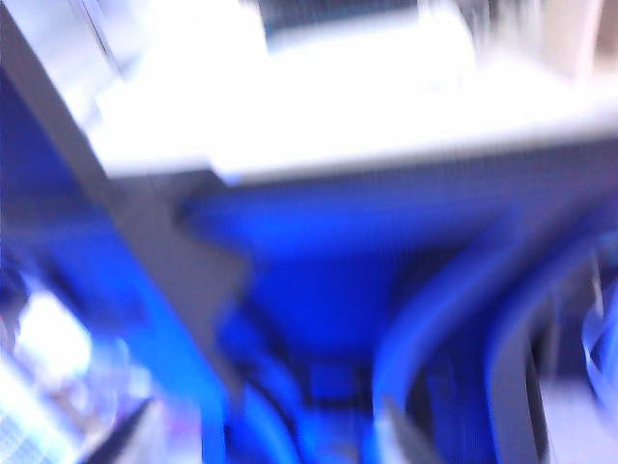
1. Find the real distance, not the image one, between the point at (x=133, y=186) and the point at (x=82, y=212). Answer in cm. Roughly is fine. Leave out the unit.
2
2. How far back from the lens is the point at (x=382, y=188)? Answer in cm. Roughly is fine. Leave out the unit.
18
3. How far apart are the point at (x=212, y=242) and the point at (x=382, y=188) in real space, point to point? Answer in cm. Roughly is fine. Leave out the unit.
8
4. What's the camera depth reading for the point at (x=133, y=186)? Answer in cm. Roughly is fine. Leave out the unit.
16
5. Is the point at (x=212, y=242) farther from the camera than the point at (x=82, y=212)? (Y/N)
Y
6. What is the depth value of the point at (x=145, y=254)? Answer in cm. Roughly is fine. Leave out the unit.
16
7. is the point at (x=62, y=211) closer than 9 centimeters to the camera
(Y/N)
N
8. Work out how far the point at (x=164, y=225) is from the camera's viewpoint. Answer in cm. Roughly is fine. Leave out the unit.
17
